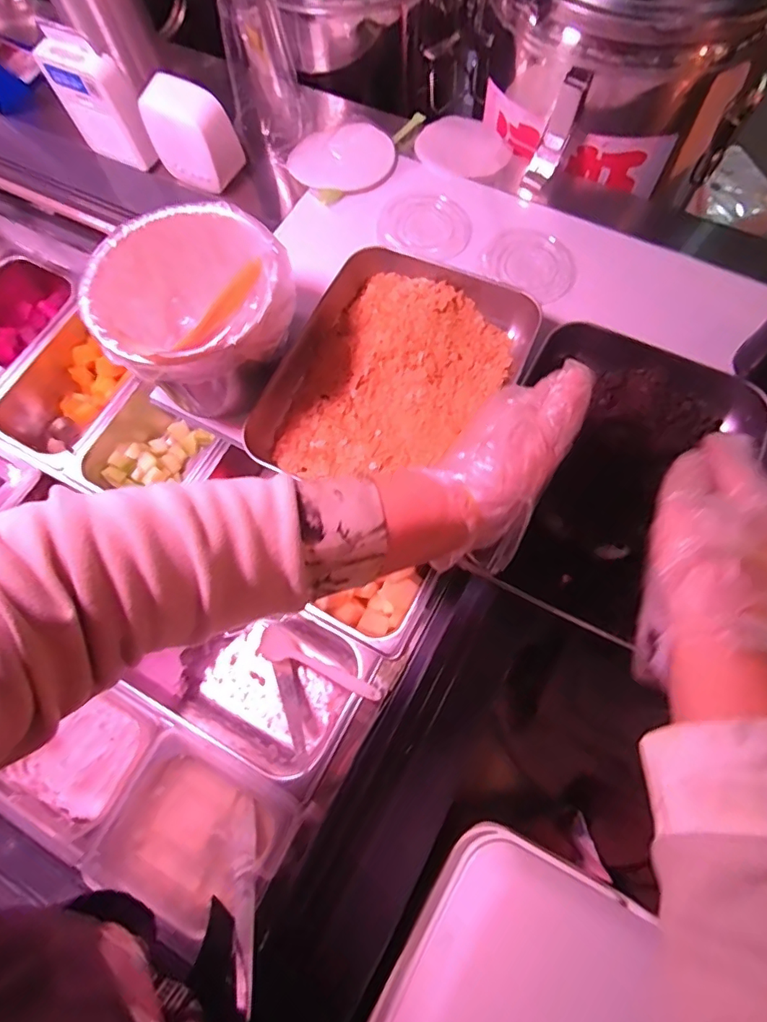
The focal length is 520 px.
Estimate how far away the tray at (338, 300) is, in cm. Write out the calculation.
Endpoints: (243, 428), (542, 320)
Real size ≈ 29.6 cm
Apparent size = √((542 − 243)² + (428 − 320)²) = 318 px
Depth = focal length × real size / apparent size = 520 × 29.6 / 318 = 48.4 cm
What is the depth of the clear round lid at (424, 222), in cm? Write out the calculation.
Endpoints: (376, 226), (471, 226)
Real size ≈ 10.3 cm
Apparent size = 471 − 376 = 95 px
Depth = focal length × real size / apparent size = 520 × 10.3 / 95 = 56.4 cm
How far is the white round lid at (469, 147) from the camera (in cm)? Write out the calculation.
Endpoints: (417, 135), (508, 162)
Real size ≈ 11.4 cm
Apparent size = √((508 − 417)² + (162 − 135)²) = 95 px
Depth = focal length × real size / apparent size = 520 × 11.4 / 95 = 62.4 cm
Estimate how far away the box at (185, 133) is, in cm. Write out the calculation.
Endpoints: (160, 71), (221, 193)
Real size ≈ 15.2 cm
Apparent size = √((221 − 160)² + (193 − 71)²) = 136 px
Depth = focal length × real size / apparent size = 520 × 15.2 / 136 = 58.1 cm
